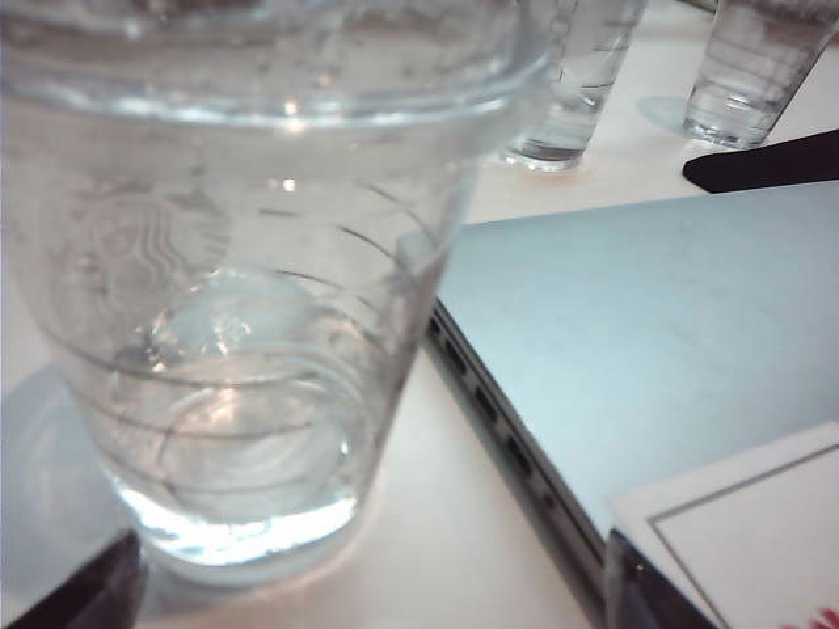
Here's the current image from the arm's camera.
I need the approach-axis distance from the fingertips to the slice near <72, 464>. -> I'd need a view that shows the slice, and this one doesn't.
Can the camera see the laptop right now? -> yes
